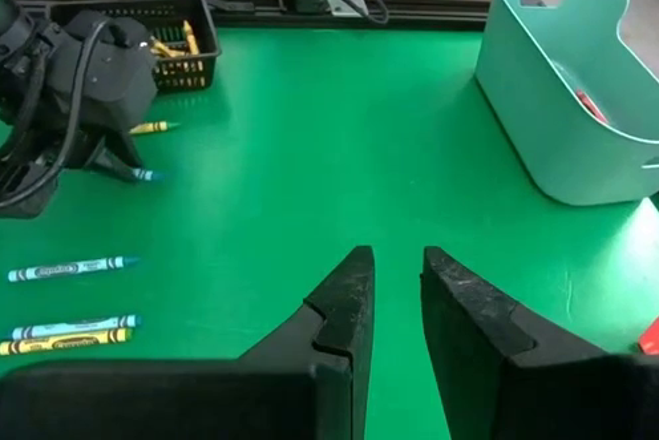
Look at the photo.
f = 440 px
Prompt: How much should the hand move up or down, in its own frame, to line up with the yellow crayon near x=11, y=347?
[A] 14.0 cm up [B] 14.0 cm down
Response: B

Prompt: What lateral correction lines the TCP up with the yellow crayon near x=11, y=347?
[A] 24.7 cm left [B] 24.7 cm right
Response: A

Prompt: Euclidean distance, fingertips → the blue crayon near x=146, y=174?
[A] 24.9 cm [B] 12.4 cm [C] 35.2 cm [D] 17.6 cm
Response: C

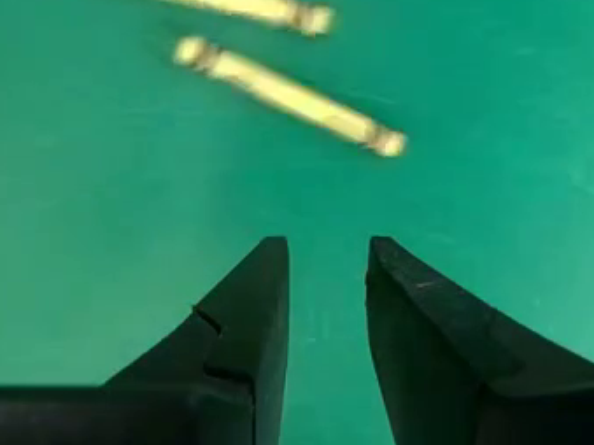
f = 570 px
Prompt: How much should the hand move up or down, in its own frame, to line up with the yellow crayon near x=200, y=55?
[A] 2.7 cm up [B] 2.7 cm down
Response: A

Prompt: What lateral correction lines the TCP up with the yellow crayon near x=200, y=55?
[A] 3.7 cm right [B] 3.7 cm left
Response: B

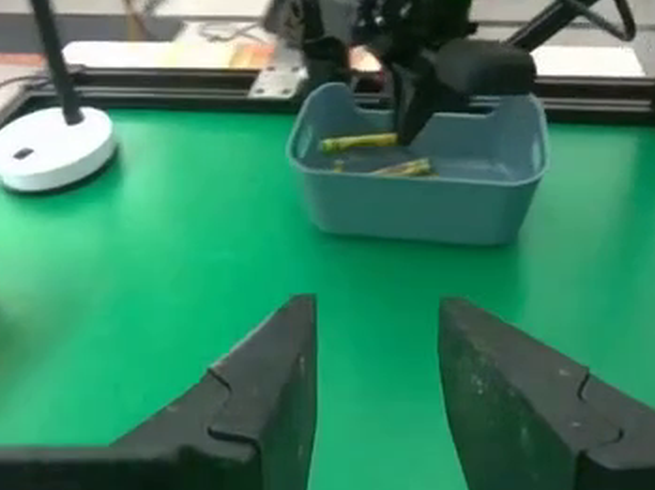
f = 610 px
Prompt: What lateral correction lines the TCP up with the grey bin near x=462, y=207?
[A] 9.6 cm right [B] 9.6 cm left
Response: A

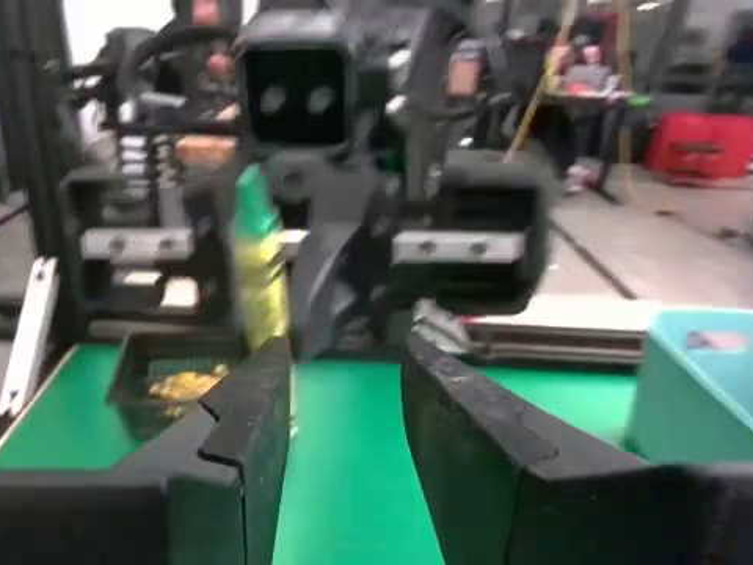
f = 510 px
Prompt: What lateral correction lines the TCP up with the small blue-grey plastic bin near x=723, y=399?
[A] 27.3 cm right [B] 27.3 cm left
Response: A

